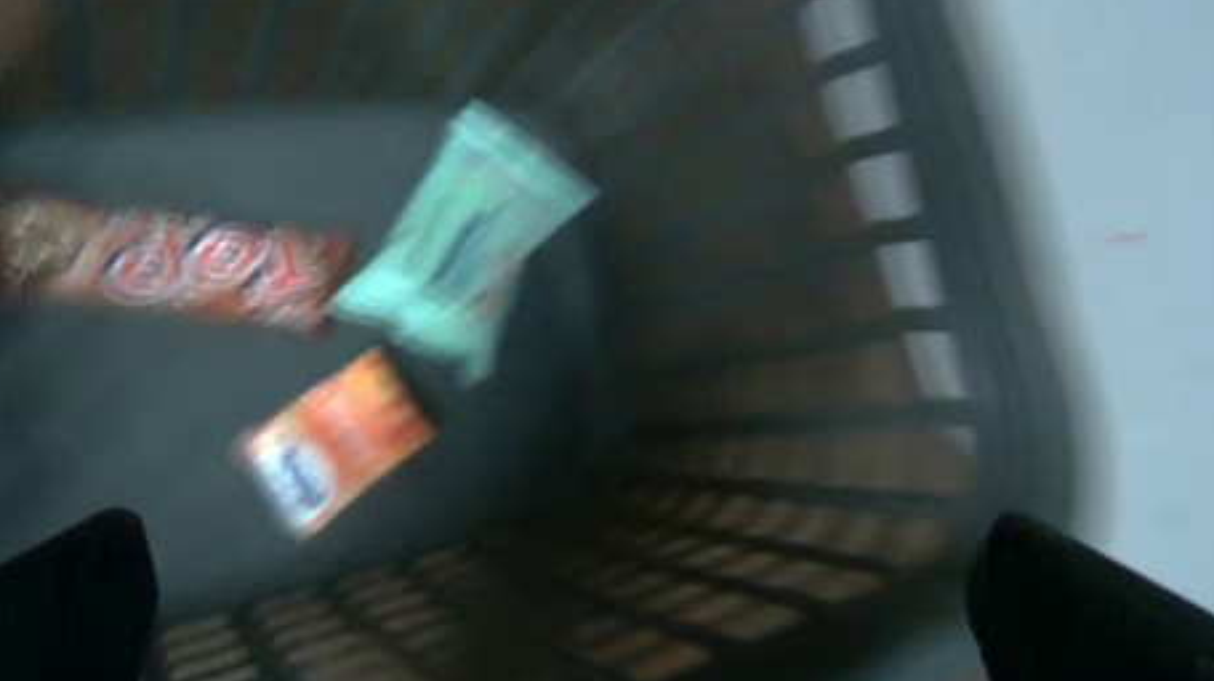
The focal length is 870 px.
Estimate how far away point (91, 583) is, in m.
0.087
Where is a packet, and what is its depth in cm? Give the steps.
Location: (38, 248)
Edges: (119, 305), (129, 209)
Size in pixels = sqrt((129 - 119)**2 + (305 - 209)**2) = 97 px
Actual size ~ 4.2 cm
Depth = focal length * actual size / size in pixels = 870 * 4.2 / 97 = 37.7 cm
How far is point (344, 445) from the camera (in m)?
0.390
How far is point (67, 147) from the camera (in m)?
0.391
